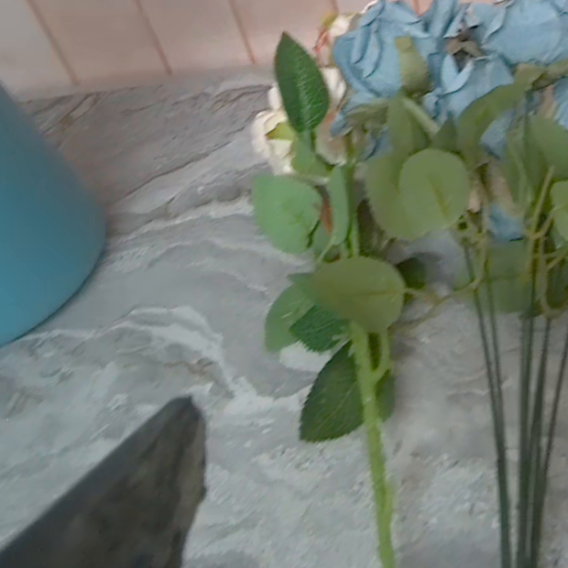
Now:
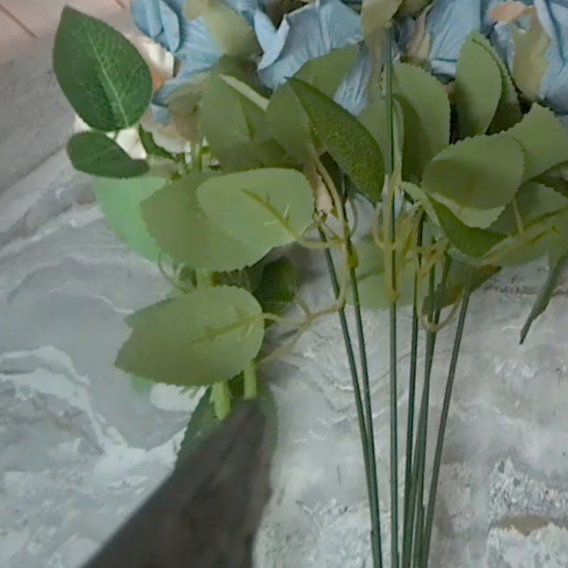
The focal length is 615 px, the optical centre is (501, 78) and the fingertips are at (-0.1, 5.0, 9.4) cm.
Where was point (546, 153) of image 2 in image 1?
out of view
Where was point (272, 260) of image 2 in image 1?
[403, 260]
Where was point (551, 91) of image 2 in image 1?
out of view
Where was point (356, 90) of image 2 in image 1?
[501, 129]
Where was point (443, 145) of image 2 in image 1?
out of view
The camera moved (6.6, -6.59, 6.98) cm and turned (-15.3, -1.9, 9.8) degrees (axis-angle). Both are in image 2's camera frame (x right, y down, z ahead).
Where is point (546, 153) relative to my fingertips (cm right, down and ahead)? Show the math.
Match in image 1: out of view, so can't triangulate
Depth ~ 21.0 cm
Right of the camera ~ 1.5 cm
Down from the camera ~ 2.4 cm
Offset = (right, down, depth) - fingertips = (1.5, 2.4, 21.0) - (-0.1, 5.0, 9.4) = (1.6, -2.6, 11.6) cm
Between the fingers? no
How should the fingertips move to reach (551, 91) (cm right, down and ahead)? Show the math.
Match in image 1: out of view, so can't triangulate
Depth ~ 21.5 cm
Right of the camera = (x - centre x) * depth / focal length = (551 - 501) * 21.5 / 615 = 1.7 cm
Down from the camera = (y - centre y) * depth / focal length = (91 - 78) * 21.5 / 615 = 0.5 cm
Offset = (right, down, depth) - fingertips = (1.7, 0.5, 21.5) - (-0.1, 5.0, 9.4) = (1.8, -4.5, 12.1) cm
Between the fingers? no
